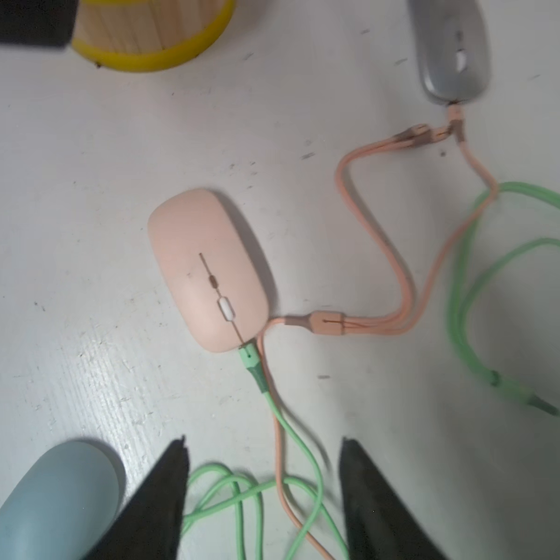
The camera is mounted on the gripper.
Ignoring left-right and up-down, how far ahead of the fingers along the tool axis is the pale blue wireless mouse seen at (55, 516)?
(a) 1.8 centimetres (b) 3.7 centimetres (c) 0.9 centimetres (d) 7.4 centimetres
b
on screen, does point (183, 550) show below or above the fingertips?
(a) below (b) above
a
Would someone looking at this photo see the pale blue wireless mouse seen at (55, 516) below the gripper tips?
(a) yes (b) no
a
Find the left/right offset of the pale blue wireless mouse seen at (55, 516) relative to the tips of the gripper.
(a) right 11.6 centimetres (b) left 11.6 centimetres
b
